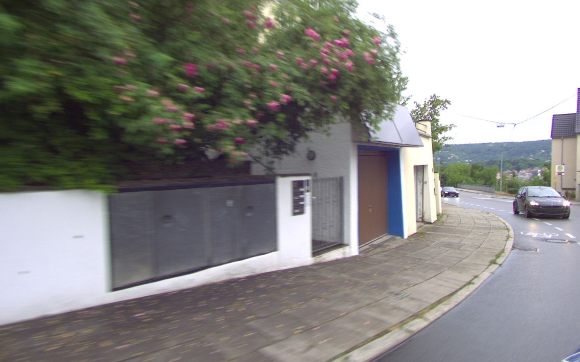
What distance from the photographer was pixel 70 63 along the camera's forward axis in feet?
10.4

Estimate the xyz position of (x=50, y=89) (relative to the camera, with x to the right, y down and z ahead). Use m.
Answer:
(-2.14, -0.78, 3.18)

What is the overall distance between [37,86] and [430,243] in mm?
8448

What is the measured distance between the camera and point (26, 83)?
9.60 feet

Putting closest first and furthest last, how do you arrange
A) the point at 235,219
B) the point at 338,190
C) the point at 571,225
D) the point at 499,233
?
the point at 235,219 → the point at 338,190 → the point at 499,233 → the point at 571,225

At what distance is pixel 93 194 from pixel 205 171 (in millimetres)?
1651

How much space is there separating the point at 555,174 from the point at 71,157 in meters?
50.7

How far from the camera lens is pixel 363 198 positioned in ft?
27.7

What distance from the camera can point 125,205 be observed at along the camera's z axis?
4126 millimetres

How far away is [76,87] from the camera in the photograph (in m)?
3.27

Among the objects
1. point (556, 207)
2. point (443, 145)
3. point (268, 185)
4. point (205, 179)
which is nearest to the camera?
point (205, 179)

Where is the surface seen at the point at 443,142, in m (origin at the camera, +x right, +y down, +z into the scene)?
(8.87, -2.11, 20.92)

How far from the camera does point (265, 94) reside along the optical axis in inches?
163

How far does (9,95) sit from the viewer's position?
2.91 metres

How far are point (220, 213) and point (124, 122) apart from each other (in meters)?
1.91

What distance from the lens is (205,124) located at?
4.20 m

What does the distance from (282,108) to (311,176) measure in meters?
1.62

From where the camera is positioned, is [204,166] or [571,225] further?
[571,225]

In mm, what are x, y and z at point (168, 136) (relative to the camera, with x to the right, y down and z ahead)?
(-1491, -527, 4405)

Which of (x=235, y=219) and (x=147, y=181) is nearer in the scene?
(x=147, y=181)

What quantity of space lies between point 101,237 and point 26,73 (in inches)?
71.6

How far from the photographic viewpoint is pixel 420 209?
13246 millimetres

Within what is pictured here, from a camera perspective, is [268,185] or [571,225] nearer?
[268,185]
